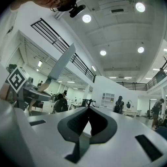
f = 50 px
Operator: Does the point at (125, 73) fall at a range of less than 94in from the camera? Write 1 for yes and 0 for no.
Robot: 0
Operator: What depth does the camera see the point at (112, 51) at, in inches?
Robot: 161.4in
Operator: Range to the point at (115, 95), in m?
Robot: 3.377m
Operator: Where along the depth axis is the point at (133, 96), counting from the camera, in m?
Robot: 2.565m
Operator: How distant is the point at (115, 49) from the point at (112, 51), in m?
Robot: 0.462m
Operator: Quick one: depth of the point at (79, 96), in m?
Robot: 8.177m
